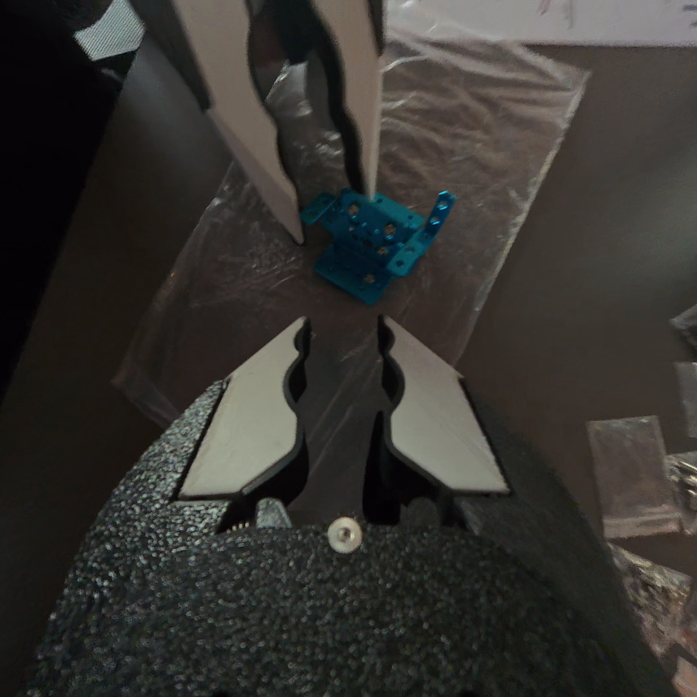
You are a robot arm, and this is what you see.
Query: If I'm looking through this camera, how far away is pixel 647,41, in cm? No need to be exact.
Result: 18 centimeters
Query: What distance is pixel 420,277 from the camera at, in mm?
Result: 172 millimeters
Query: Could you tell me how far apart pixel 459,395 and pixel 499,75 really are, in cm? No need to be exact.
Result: 22 centimeters
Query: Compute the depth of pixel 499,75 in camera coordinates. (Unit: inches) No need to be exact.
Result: 7 inches
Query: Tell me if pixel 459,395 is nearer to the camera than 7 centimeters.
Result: no
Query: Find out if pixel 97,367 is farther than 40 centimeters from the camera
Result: no
